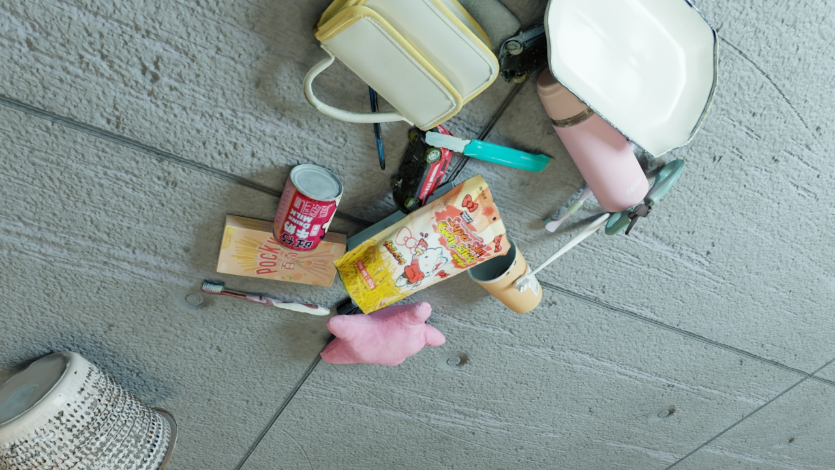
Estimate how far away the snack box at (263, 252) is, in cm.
79.6
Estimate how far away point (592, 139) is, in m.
0.677
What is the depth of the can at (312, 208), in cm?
72.8
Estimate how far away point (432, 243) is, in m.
0.708
